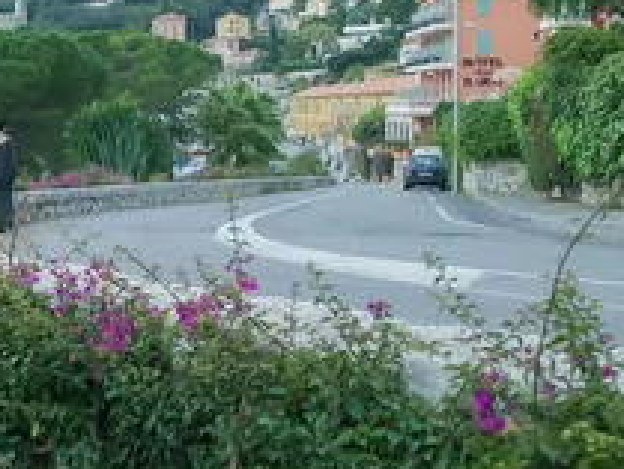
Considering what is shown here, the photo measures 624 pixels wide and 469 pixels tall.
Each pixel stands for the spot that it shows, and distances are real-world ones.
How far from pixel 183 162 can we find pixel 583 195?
3363 cm

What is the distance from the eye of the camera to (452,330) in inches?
253

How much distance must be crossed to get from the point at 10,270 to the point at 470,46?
242ft

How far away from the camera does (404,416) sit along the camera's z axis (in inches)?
171

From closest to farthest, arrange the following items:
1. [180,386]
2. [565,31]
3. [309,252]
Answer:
1. [180,386]
2. [309,252]
3. [565,31]

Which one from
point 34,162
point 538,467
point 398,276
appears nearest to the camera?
point 538,467

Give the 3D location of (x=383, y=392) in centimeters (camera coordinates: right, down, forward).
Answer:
(24, 54, 447)

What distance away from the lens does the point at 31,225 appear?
621 inches

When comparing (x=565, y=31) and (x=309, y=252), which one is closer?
(x=309, y=252)

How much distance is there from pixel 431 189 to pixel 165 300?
37881mm

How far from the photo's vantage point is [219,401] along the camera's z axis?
15.8ft

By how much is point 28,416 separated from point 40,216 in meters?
13.9

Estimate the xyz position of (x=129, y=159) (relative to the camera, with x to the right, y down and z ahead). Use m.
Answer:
(-5.57, -2.29, 39.10)

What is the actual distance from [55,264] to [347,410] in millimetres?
2693

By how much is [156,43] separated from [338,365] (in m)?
58.6

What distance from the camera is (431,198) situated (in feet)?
111

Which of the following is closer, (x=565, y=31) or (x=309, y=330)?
(x=309, y=330)

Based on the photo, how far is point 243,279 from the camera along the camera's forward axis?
5.39 meters

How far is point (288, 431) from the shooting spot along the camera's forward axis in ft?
14.6

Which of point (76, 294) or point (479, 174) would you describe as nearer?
point (76, 294)

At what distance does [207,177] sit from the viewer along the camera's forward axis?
41336 mm

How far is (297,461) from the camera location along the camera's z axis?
4467 millimetres

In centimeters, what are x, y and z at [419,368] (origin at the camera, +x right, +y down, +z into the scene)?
(38, 48, 471)
